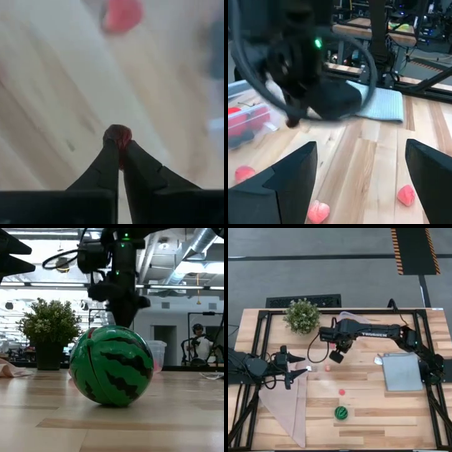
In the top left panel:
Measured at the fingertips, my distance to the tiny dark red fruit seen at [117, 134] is 0.7 cm.
